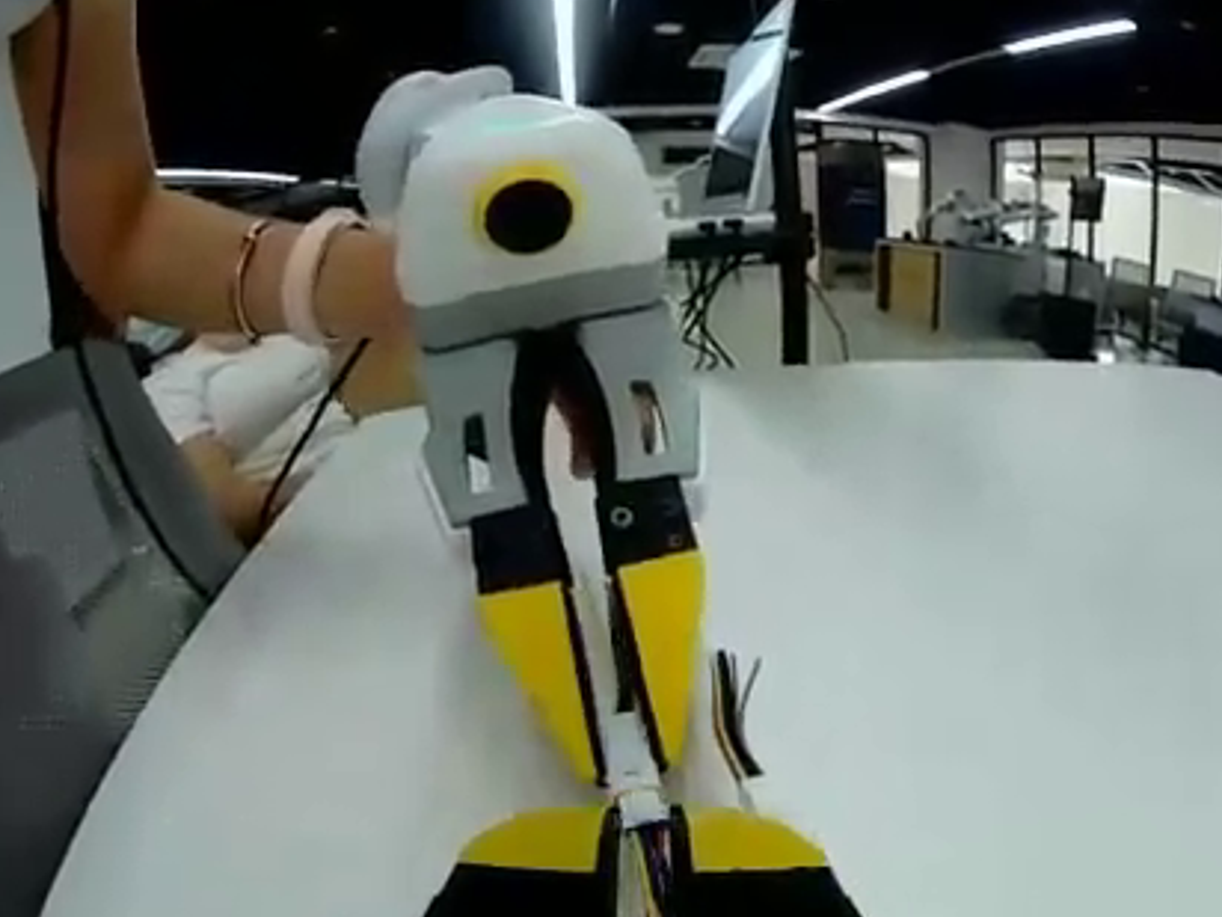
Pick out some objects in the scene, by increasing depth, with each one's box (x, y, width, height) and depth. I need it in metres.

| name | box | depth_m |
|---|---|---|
| pink wristband | [282, 208, 83, 139] | 0.233 |
| office chair | [1106, 258, 57, 92] | 3.554 |

